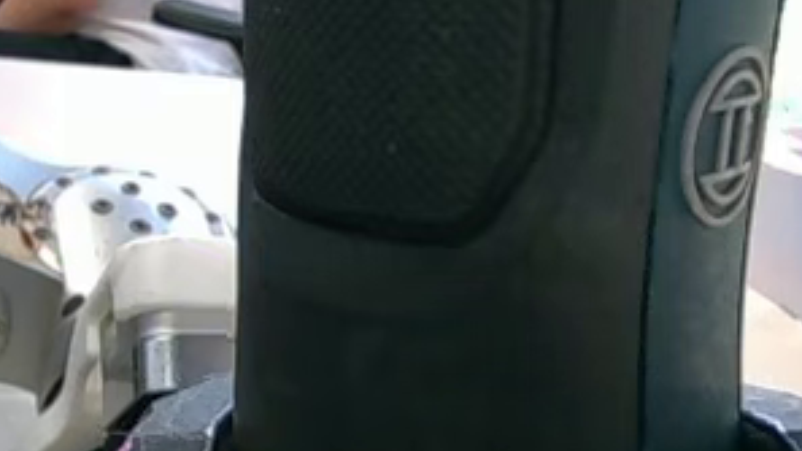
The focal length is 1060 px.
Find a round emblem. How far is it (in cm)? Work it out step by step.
Location: (727, 122)
Endpoints: (713, 226), (733, 51)
Size in pixels = sqrt((733 - 713)^2 + (226 - 51)^2) = 176 px
Physical size ≈ 1.1 cm
Depth = focal length * physical size / size in pixels = 1060 * 1.1 / 176 = 6.6 cm
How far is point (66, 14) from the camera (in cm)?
132.3
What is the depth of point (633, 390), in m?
0.07
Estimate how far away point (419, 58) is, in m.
0.06
